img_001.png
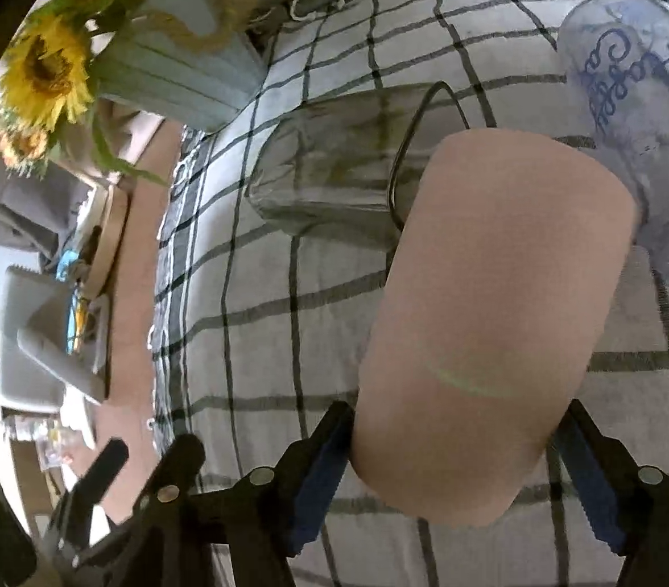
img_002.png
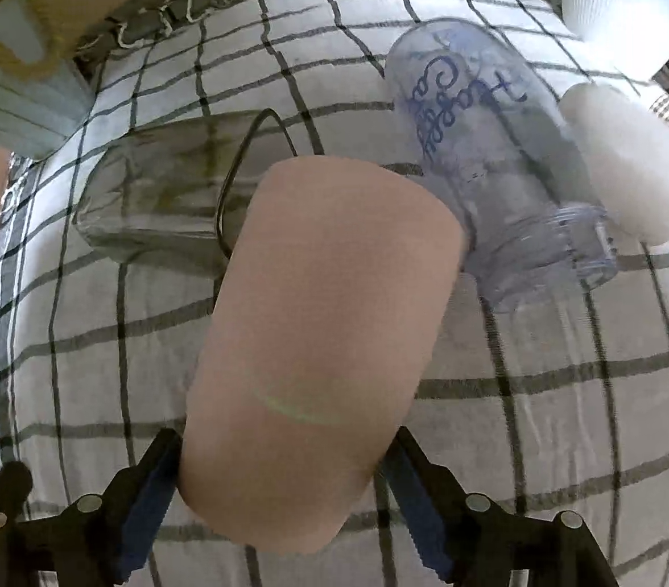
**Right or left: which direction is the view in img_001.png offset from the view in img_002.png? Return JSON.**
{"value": "left"}

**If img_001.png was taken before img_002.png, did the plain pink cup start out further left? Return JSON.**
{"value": "no"}

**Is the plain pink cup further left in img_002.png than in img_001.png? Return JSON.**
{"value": "yes"}

